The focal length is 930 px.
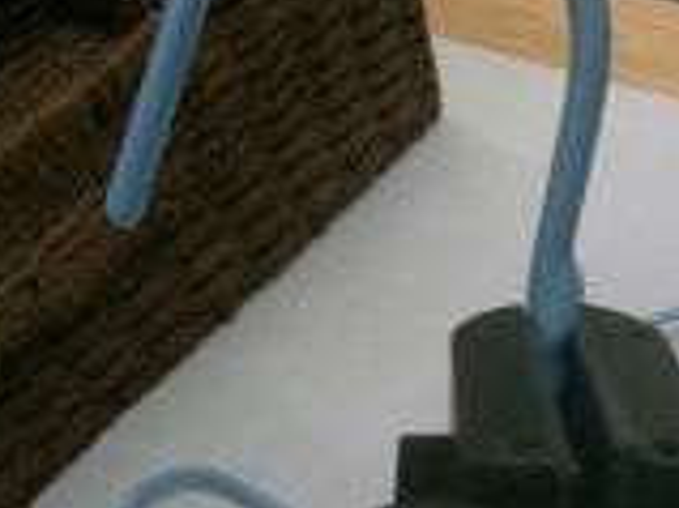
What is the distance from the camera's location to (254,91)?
0.325 meters

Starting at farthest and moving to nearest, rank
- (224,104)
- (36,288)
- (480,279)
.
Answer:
(480,279), (224,104), (36,288)

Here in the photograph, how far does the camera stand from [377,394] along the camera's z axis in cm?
31.2

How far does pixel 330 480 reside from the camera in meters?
0.292

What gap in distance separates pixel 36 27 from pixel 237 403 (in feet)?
0.997

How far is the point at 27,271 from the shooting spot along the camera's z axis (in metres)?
0.293

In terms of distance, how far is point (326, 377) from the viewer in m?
0.323

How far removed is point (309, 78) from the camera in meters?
0.343

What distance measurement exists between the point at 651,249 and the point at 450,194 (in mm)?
85

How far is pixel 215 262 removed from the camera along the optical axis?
339 millimetres

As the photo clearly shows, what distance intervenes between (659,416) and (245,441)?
244 millimetres

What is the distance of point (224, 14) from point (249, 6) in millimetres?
10

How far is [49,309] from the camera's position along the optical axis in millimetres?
290

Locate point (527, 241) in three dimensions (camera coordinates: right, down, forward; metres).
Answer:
(0.071, -0.005, 0.345)

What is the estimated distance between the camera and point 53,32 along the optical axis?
537mm

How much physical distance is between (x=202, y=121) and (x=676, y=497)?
10.10 inches

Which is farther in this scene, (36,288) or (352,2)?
(352,2)

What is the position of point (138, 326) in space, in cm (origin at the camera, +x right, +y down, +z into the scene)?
(-6.7, 2.5, 32.5)

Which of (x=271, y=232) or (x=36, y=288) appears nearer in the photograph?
(x=36, y=288)

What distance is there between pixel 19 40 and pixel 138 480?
12.12 inches

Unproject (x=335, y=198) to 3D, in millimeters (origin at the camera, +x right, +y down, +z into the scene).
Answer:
(0, -21, 373)

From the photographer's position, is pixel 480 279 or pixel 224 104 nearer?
pixel 224 104

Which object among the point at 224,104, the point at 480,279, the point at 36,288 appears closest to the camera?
the point at 36,288
